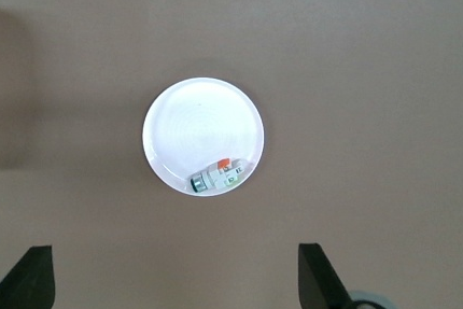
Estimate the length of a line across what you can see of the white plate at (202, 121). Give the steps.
True size ≈ 18.4 cm
Edge pixels: (142, 136), (263, 136)
Size in pixels = 263 - 142 = 121 px
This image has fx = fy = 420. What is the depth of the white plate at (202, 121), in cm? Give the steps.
Depth = focal length × true size / size in pixels = 420 × 18.4 / 121 = 63.9 cm
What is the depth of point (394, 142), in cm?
63.8
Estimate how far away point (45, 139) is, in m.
0.664
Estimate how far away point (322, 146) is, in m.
0.644
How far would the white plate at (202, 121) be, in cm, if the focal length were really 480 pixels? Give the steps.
Depth = focal length × true size / size in pixels = 480 × 18.4 / 121 = 73.0 cm
